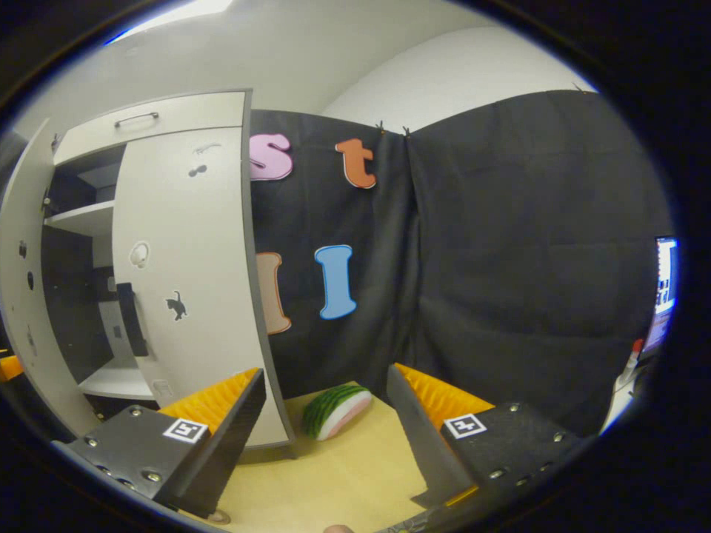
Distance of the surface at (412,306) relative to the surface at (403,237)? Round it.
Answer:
Somewhere around 35 cm.
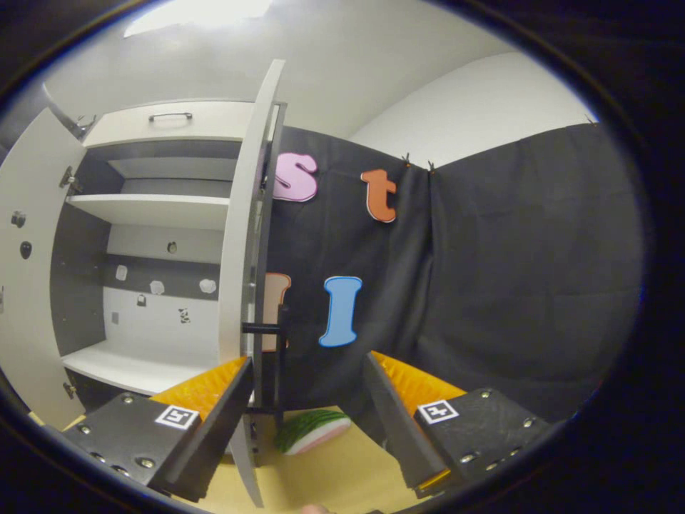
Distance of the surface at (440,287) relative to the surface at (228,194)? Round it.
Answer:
Somewhere around 90 cm.
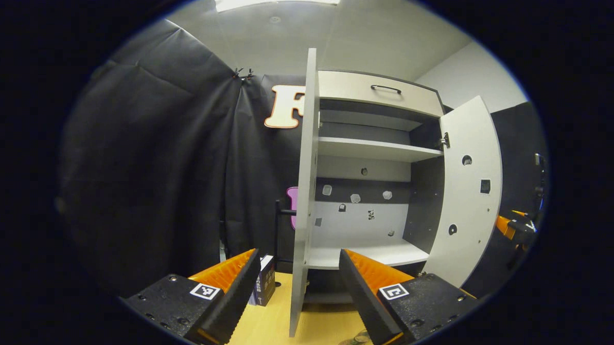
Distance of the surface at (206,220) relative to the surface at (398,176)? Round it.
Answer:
Somewhere around 91 cm.
